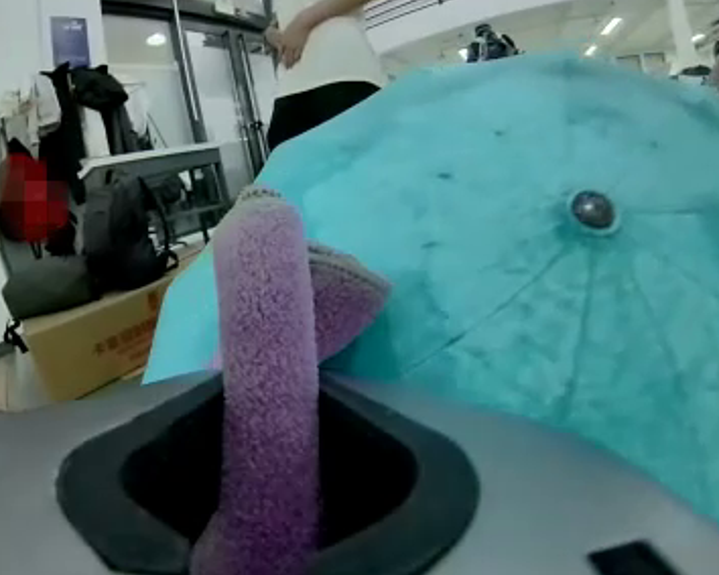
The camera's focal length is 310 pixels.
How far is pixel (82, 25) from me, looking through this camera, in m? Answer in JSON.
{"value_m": 1.116}
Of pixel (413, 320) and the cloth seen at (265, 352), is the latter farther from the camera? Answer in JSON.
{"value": false}
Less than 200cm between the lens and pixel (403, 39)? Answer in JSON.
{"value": false}
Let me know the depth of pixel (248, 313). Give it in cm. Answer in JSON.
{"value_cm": 6.5}
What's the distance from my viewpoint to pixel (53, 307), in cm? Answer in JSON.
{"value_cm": 68.1}
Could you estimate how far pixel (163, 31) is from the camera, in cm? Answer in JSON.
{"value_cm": 194.1}
